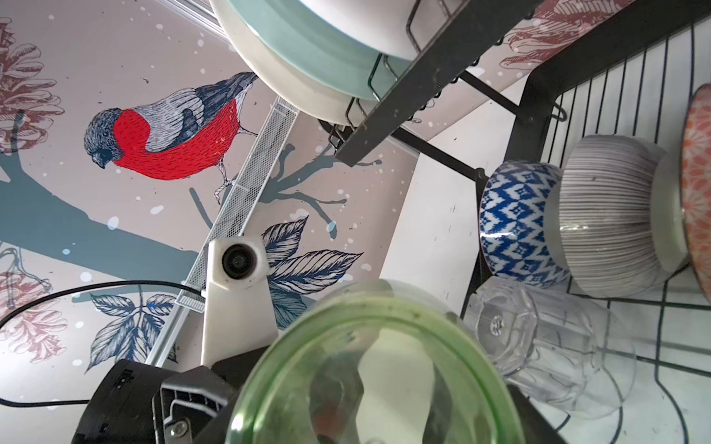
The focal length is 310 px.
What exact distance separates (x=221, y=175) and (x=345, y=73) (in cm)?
61.6

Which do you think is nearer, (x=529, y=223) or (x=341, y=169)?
(x=529, y=223)

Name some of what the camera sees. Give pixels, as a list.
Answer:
- clear tumbler (550,348)

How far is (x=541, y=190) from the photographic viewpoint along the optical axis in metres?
0.240

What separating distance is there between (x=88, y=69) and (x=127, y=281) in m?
0.409

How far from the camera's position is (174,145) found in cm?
70.5

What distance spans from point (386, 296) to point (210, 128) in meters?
0.763

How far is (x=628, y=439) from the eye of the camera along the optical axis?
8.08 inches

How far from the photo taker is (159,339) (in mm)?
637

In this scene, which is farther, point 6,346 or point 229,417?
point 6,346

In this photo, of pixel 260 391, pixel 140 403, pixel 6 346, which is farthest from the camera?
pixel 6 346

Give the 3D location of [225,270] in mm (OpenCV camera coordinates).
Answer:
(-84, 30, 213)

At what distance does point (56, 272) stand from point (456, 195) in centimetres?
75.1

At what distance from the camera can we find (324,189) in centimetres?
79.6

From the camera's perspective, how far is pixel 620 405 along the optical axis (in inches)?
8.23

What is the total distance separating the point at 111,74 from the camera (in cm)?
68.6

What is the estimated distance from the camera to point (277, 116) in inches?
28.25

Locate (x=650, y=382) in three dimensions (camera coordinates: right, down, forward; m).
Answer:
(0.208, 0.106, 0.205)
